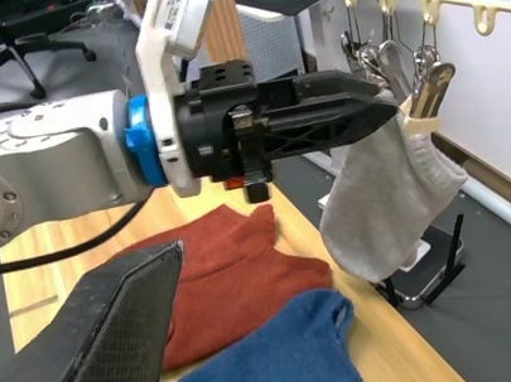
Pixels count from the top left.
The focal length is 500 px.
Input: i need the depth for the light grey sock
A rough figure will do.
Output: About 34cm
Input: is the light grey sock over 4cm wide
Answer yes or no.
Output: Yes
